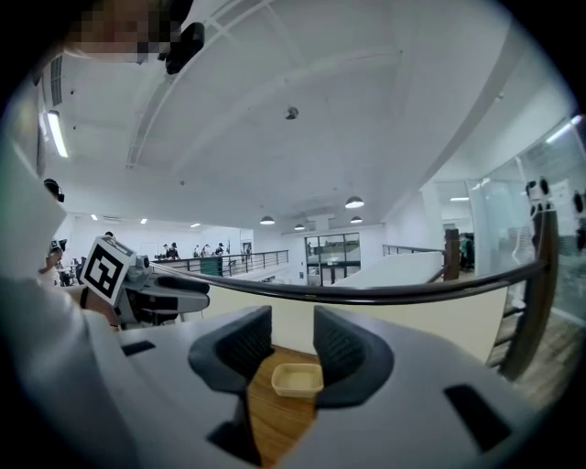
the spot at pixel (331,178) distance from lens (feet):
13.6
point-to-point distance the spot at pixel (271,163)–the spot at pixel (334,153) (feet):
5.4
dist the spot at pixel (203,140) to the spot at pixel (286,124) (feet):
5.9
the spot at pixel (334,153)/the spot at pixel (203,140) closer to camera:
spot at pixel (203,140)
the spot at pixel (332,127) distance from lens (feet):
7.7
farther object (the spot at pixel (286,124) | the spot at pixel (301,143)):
spot at pixel (301,143)
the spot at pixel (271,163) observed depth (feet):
11.2
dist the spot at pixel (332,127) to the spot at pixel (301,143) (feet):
2.5
